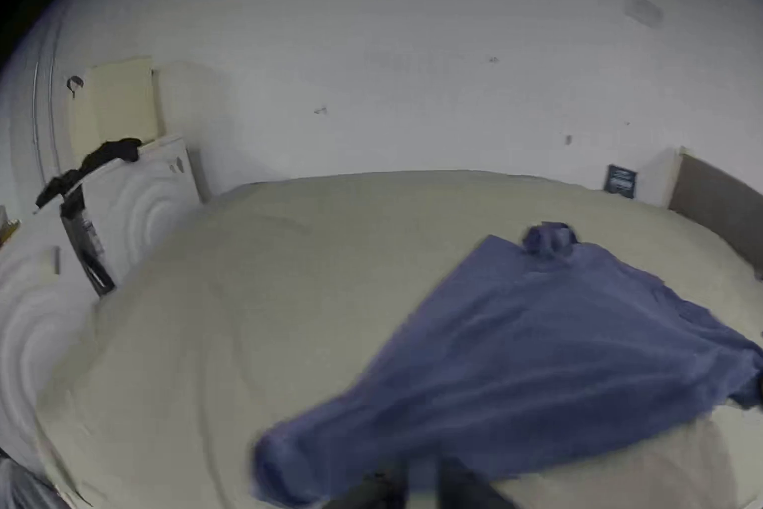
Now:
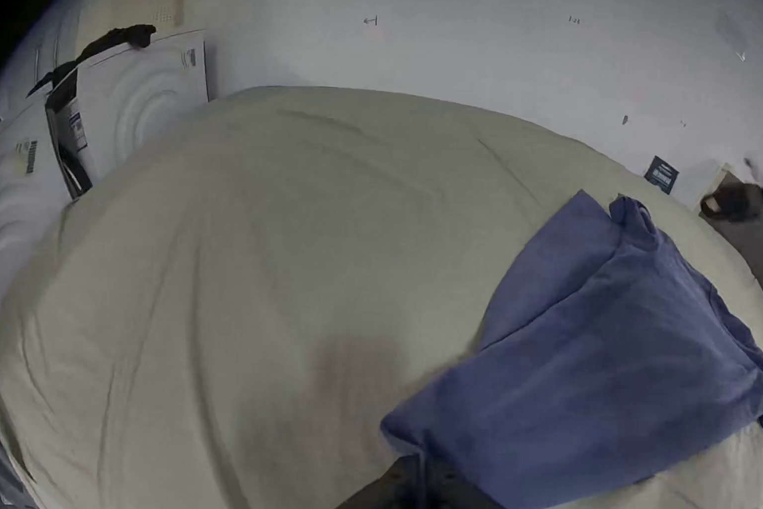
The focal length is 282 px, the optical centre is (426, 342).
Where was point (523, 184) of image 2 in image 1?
[438, 243]
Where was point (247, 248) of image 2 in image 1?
[225, 339]
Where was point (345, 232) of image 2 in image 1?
[284, 321]
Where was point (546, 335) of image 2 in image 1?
[412, 371]
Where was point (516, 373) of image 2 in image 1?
[380, 402]
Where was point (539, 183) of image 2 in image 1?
[456, 238]
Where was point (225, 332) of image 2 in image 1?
[212, 394]
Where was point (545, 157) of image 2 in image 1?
[476, 207]
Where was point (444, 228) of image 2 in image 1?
[354, 304]
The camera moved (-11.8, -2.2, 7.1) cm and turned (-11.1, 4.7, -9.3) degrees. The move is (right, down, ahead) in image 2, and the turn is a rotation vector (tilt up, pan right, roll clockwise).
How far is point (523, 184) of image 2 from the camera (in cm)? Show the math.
Same point in image 1: (438, 243)
Lens distortion: too large to triangulate
Depth by eye ≈ 34.2 cm
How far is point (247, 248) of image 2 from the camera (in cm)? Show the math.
Same point in image 1: (225, 339)
Lens distortion: too large to triangulate
Depth by eye ≈ 19.0 cm
